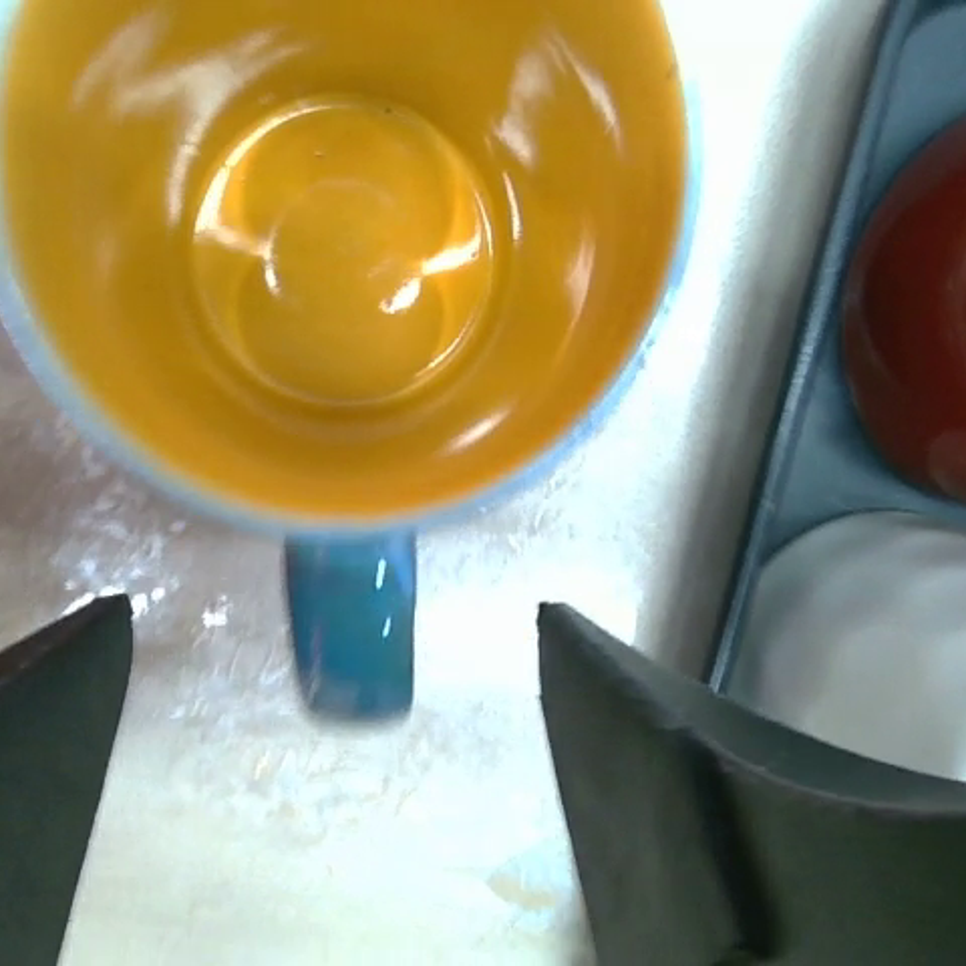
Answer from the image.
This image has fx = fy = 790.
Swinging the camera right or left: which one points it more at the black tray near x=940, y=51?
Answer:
right
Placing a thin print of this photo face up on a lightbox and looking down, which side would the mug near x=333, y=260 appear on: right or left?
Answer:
left
